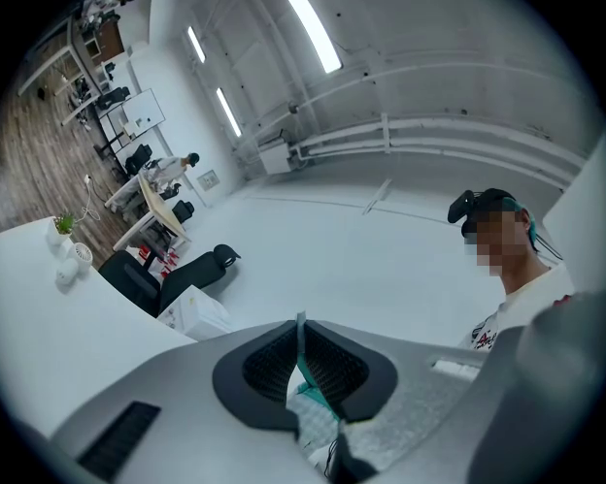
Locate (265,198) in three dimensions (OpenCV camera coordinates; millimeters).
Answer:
(-643, -759, 2451)

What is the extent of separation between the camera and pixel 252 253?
1.298 m

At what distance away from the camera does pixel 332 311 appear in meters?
0.677

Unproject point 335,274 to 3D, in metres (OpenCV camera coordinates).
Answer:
(0.192, 0.189, 0.845)

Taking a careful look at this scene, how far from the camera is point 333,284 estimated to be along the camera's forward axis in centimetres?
79.4

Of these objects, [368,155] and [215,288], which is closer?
[215,288]

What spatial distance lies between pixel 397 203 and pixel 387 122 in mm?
818

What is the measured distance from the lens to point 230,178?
433.4 cm

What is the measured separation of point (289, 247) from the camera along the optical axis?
118.0cm

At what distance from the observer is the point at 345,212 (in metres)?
1.287

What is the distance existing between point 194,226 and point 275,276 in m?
3.303

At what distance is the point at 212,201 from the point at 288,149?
10.499 feet

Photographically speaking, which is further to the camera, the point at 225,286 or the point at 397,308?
the point at 225,286

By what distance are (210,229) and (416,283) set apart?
9.416 feet

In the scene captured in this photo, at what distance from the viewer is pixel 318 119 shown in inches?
88.27

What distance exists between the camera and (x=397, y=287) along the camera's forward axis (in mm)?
640
